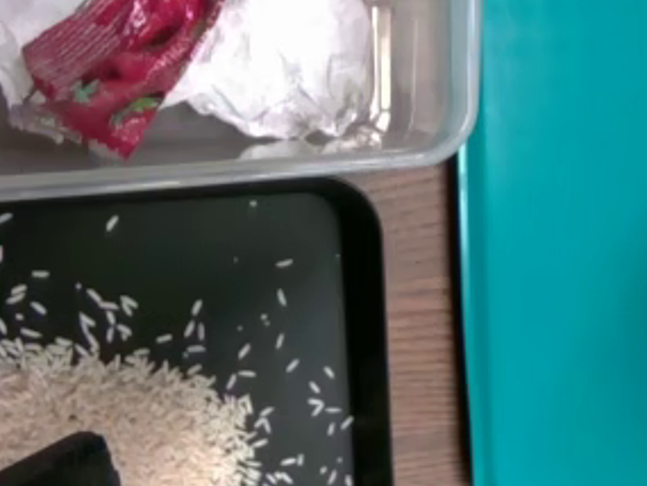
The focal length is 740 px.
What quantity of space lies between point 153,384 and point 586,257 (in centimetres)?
20.3

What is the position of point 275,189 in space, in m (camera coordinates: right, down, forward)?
(-0.018, -0.023, 0.322)

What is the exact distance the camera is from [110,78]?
249mm

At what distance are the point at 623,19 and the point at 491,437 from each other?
0.691 ft

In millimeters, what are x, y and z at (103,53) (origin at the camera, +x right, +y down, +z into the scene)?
(-70, -62, 257)

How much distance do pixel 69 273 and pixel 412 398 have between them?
15.5 cm

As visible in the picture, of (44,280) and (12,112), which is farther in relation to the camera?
(44,280)

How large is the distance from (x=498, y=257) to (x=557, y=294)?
0.036 m

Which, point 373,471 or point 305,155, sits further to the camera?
point 373,471

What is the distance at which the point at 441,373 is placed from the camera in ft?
1.135

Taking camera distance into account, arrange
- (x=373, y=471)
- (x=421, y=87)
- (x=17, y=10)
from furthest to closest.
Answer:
(x=373, y=471) > (x=421, y=87) > (x=17, y=10)

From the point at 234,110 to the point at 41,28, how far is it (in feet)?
0.236

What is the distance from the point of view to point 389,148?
31.4cm

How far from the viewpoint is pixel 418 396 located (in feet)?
1.135

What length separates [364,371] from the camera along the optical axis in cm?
33.5

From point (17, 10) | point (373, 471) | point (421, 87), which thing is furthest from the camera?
point (373, 471)

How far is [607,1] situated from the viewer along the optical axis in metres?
0.328

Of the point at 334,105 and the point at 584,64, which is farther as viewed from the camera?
the point at 584,64

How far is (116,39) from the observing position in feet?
0.855

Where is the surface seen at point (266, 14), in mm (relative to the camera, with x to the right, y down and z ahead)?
(-21, -90, 297)

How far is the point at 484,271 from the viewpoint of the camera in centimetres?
33.8

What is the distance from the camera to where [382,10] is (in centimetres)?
30.9

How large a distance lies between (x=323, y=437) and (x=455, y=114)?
15.6 cm
